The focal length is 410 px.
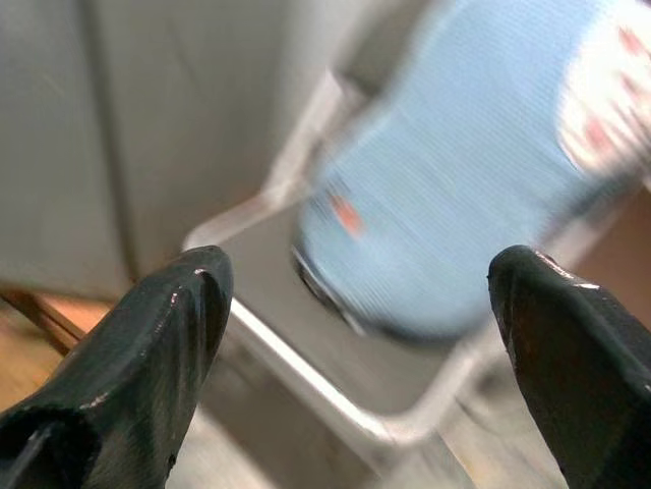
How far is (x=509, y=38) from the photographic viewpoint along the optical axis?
453 millimetres

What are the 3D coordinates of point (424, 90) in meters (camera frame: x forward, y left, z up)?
(0.484, -0.117, 0.174)

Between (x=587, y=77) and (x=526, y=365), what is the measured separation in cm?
45.3

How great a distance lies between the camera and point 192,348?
7.8 centimetres

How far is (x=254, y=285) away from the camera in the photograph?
1.746 feet

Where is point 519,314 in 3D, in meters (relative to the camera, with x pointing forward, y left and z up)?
(0.088, -0.041, -0.016)

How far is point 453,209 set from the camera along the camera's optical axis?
0.467 m

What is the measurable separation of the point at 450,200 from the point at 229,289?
0.412 metres

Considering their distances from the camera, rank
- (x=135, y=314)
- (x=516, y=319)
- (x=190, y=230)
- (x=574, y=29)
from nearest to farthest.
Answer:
(x=135, y=314), (x=516, y=319), (x=574, y=29), (x=190, y=230)

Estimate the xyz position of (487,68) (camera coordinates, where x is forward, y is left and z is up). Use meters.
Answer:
(0.462, -0.182, 0.190)

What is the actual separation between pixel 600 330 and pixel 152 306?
2.82 inches

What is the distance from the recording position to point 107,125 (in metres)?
0.443

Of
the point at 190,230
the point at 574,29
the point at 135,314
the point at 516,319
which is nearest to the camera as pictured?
the point at 135,314

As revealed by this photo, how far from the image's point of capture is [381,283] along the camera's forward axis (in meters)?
0.475

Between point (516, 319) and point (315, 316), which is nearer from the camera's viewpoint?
point (516, 319)

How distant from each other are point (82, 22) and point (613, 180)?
0.527 metres

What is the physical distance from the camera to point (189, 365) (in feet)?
0.254

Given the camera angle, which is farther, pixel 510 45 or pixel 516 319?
pixel 510 45

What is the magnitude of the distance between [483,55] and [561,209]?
0.190 m

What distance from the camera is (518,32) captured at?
45.0 centimetres

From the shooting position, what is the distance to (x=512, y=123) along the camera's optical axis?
0.451 metres

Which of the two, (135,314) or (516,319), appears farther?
(516,319)

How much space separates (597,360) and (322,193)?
46.4cm
